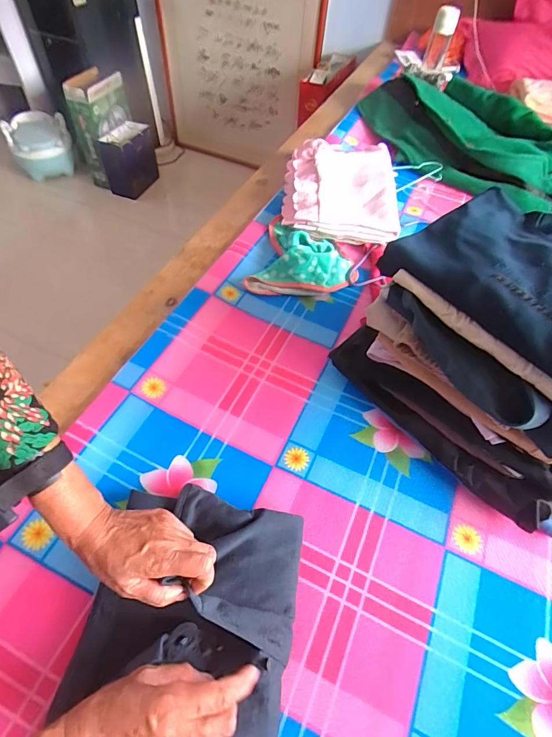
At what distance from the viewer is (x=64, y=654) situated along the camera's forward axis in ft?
1.401

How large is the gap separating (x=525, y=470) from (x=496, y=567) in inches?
5.12

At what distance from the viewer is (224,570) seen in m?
0.451

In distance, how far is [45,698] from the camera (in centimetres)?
40.3

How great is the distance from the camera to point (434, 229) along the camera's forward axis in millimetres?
499

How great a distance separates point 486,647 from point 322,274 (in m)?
0.610

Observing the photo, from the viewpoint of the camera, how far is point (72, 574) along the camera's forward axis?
18.45 inches

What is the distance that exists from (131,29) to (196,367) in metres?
2.447

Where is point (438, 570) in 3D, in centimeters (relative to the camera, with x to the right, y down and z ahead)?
(20.6, 25.6, 49.5)

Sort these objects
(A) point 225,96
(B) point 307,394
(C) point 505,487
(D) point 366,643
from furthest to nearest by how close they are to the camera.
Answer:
1. (A) point 225,96
2. (B) point 307,394
3. (C) point 505,487
4. (D) point 366,643

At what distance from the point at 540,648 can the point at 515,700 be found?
6.5cm

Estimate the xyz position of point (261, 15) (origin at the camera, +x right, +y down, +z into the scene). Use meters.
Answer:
(-0.067, -1.592, 1.767)

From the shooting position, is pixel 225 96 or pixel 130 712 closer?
pixel 130 712

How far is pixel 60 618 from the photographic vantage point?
1.459ft

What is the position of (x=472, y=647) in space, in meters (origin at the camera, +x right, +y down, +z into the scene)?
(0.226, 0.320, 0.449)

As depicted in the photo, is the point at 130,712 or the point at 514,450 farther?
the point at 514,450

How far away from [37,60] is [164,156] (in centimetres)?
75.2

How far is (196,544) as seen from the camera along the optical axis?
0.402m

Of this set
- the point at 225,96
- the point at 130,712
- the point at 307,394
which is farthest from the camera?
the point at 225,96

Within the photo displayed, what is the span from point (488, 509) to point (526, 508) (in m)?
0.053

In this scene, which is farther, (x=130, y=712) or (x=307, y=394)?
(x=307, y=394)

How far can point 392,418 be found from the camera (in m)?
0.606

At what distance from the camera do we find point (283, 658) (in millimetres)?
408
